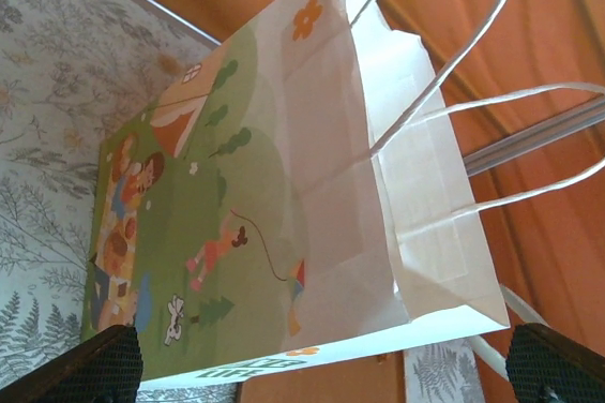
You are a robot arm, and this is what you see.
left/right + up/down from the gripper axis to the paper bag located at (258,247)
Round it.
Move the gripper 3 centimeters left and 4 centimeters down.
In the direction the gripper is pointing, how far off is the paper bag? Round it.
10 centimeters or so.
